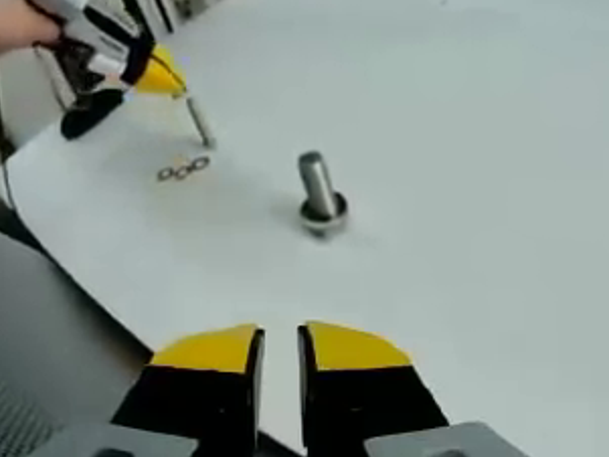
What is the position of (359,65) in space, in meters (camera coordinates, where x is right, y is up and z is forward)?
(0.069, 0.195, 0.489)

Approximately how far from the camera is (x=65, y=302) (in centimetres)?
33.8

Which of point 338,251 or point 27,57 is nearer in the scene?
point 338,251

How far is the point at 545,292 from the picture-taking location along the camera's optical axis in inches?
9.83

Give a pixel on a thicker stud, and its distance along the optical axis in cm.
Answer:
(316,191), 30.6 cm

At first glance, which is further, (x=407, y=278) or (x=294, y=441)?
(x=407, y=278)

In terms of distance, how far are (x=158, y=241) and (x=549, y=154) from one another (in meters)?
0.351

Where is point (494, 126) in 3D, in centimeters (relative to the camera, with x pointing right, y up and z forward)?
(17.8, 8.6, 36.1)

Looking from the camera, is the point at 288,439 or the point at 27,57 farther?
the point at 27,57

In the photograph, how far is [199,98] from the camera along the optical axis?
0.533m

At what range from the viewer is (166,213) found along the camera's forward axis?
39.5 cm

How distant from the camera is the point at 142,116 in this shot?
0.543m

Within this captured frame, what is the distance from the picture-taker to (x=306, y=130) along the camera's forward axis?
16.80 inches

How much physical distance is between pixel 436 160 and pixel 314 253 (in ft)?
0.437

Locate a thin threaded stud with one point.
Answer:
[195,122]

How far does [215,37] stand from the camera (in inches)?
26.52

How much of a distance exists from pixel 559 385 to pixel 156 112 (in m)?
0.544

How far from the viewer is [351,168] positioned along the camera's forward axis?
14.74 inches

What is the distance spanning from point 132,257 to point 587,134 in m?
0.426
